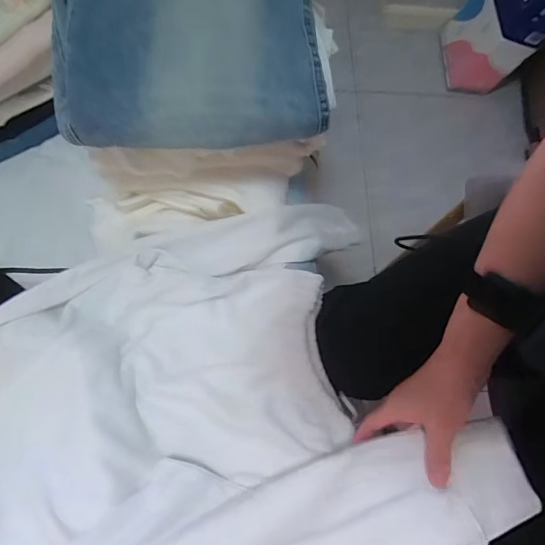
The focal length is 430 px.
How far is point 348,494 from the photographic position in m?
0.43

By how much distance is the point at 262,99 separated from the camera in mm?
428

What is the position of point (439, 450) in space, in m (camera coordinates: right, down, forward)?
(0.145, 0.156, 0.409)

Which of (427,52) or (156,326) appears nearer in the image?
(156,326)

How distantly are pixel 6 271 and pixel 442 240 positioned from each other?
1.863 ft

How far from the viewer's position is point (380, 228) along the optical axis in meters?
1.08

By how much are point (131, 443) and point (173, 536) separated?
0.353 feet

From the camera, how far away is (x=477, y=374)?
406mm

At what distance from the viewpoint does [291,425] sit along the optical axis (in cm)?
51.5

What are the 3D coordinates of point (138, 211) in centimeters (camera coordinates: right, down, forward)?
(-19.1, -8.7, 59.1)

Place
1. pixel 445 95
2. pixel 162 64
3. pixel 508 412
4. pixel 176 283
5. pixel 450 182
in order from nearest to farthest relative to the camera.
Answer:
1. pixel 162 64
2. pixel 508 412
3. pixel 176 283
4. pixel 450 182
5. pixel 445 95

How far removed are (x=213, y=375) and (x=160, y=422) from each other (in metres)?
0.08

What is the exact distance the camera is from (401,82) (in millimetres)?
1310

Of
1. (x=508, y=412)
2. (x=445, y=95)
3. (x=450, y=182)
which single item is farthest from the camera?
(x=445, y=95)

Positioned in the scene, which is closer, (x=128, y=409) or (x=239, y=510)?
(x=239, y=510)

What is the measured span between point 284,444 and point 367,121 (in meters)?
0.98

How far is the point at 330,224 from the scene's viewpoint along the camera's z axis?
63.4 cm

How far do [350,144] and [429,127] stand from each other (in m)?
0.26

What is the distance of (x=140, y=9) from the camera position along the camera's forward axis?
1.305ft

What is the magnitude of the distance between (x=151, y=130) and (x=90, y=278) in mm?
225

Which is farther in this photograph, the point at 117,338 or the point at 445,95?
the point at 445,95

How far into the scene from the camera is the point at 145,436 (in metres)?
0.49

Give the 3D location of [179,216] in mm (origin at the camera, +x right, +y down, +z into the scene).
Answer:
(-130, -78, 582)
